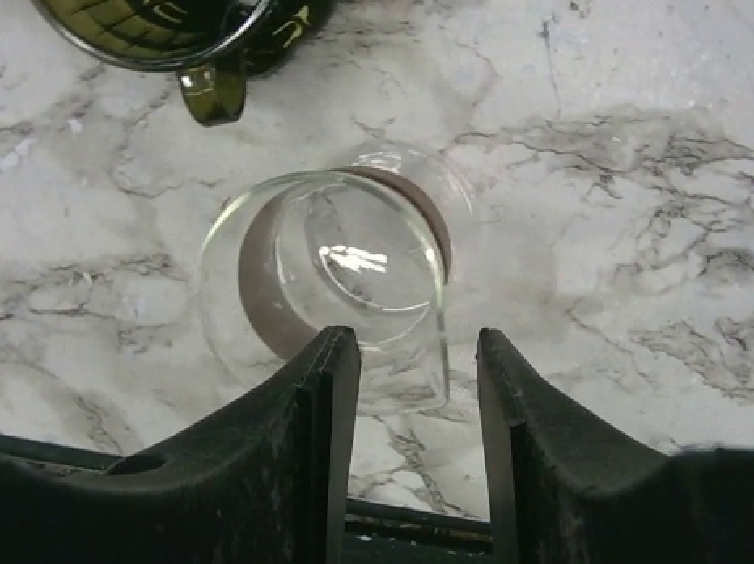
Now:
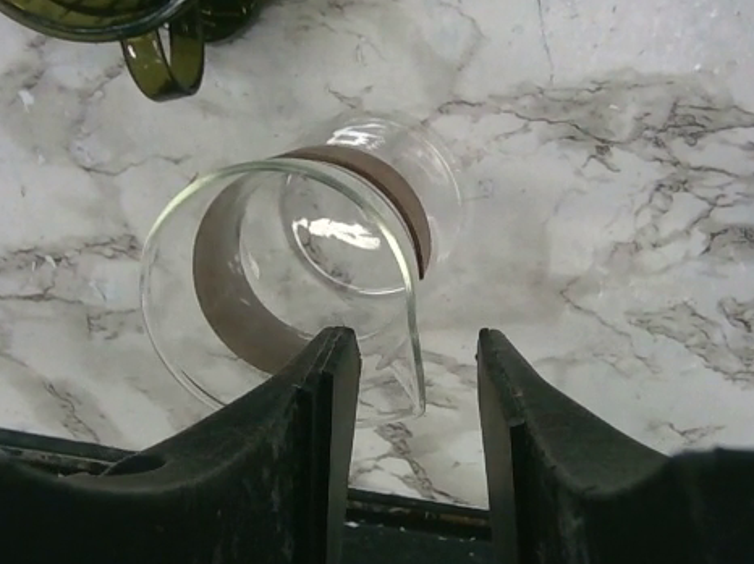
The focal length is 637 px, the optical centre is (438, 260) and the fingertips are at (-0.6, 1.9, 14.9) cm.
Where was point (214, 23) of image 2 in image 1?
[250, 60]
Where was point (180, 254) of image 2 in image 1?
[226, 260]
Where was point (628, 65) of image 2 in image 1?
[628, 101]
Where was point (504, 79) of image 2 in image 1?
[515, 113]
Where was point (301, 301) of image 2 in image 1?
[324, 316]
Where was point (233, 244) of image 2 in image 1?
[271, 254]
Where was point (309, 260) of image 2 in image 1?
[332, 279]
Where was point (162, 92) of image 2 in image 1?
[210, 118]
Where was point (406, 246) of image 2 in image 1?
[435, 250]
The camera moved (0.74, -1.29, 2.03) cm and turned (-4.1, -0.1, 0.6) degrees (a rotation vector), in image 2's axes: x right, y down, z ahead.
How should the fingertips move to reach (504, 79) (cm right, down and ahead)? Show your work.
In image 1: (515, 113)
Lens distortion: small
With the camera's turn undone = (515, 113) rotated by (4.1, 0.1, -0.6) degrees = (516, 63)
Shift in y = 63 - 79 = -16 px
Pixels from centre = 63 - 260 = -197 px
Depth = (focal length * move down - pixels from centre * move ahead) / shift = (637 * (-1.29) - (-197) * 2.03) / (-16) = (-821.73 - (-399.91)) / (-16) = -421.82 / (-16) = 26.4 cm
Right of the camera = (x - centre x) * depth / focal length = (504 - 438) * 26.4 / 637 = 2.7 cm
Down from the camera = (y - centre y) * depth / focal length = (79 - 260) * 26.4 / 637 = -7.5 cm
Offset = (right, down, depth) - fingertips = (2.7, -7.5, 26.4) - (-0.6, 1.9, 14.9) = (3.3, -9.4, 11.5) cm
Between the fingers? no
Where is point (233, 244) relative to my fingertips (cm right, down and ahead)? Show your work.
In image 1: (271, 254)
Lens distortion: small
With the camera's turn undone = (271, 254) rotated by (4.1, 0.1, -0.6) degrees = (271, 210)
Shift in x = 271 - 233 = 38 px
Pixels from centre = 271 - 438 = -167 px
Depth = (focal length * move right - pixels from centre * move ahead) / shift = (637 * 0.74 - (-167) * 2.03) / 38 = (471.38 - (-339.01)) / 38 = 810.39 / 38 = 21.3 cm
Right of the camera = (x - centre x) * depth / focal length = (233 - 438) * 21.3 / 637 = -6.9 cm
Down from the camera = (y - centre y) * depth / focal length = (244 - 260) * 21.3 / 637 = -0.5 cm
Offset = (right, down, depth) - fingertips = (-6.9, -0.5, 21.3) - (-0.6, 1.9, 14.9) = (-6.3, -2.4, 6.4) cm
Between the fingers? no
